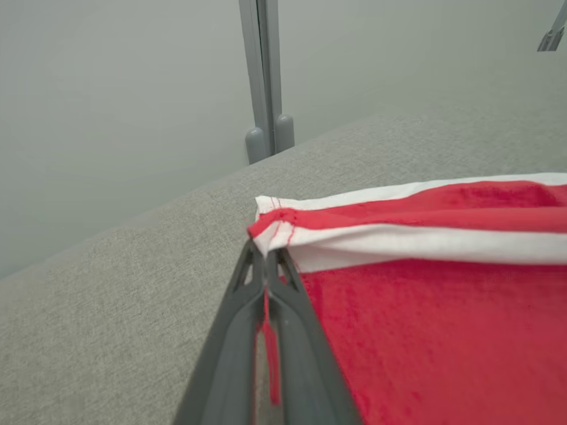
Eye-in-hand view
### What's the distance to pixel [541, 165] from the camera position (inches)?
10 in.

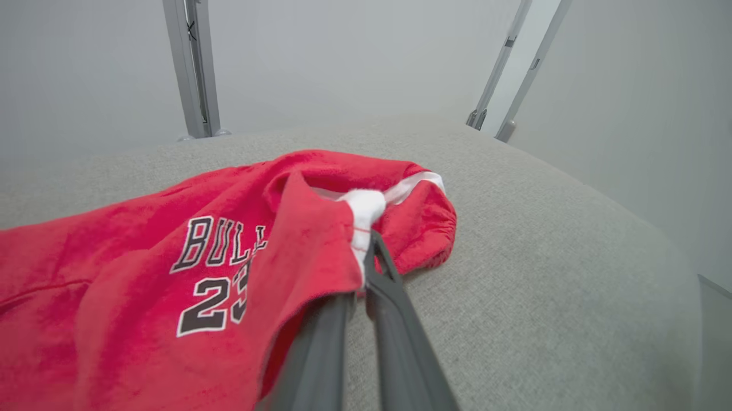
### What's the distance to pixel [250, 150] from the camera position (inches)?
13 in.

